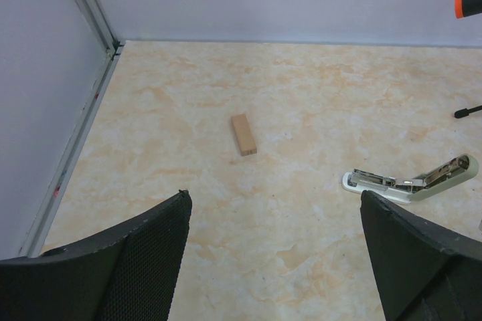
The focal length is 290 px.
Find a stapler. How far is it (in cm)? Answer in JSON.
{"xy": [402, 190], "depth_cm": 40.9}
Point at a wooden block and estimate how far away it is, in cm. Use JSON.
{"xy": [245, 138], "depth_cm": 46.5}
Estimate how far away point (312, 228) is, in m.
0.40
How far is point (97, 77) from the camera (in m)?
0.60
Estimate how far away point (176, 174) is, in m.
0.44
